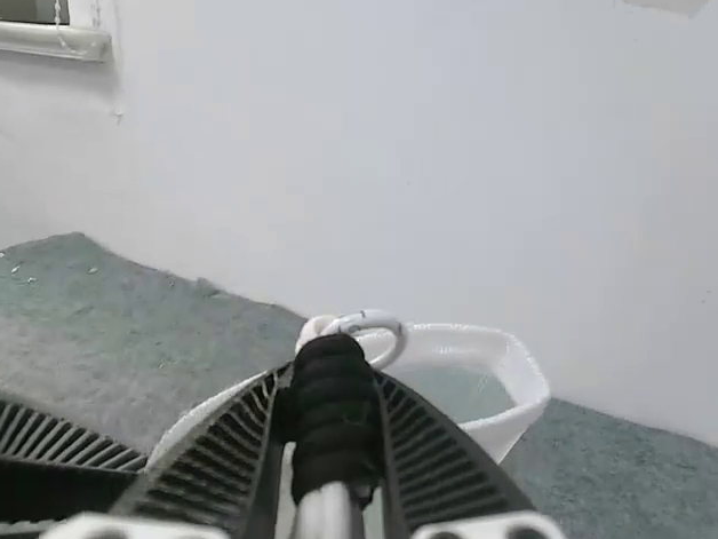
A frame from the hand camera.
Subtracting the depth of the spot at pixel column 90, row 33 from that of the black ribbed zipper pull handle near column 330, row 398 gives -56.8 centimetres.
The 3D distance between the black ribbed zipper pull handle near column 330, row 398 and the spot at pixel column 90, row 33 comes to 74.4 centimetres.
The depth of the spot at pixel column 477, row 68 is 49.8 centimetres.
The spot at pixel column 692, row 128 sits 44.9 centimetres from the camera.
